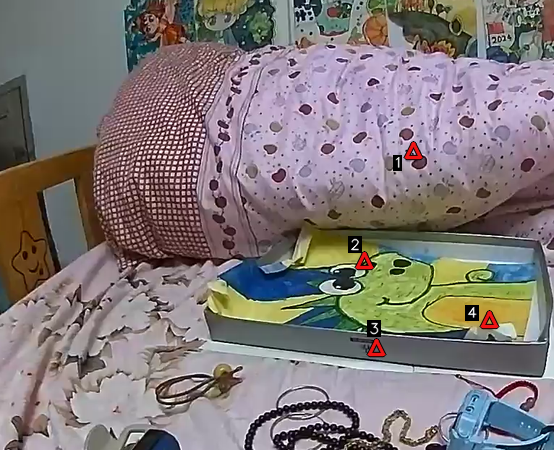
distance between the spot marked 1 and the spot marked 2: 161 mm
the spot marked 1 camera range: 538 mm
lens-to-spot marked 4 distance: 413 mm
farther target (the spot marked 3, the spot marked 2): the spot marked 2
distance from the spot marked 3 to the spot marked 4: 137 mm
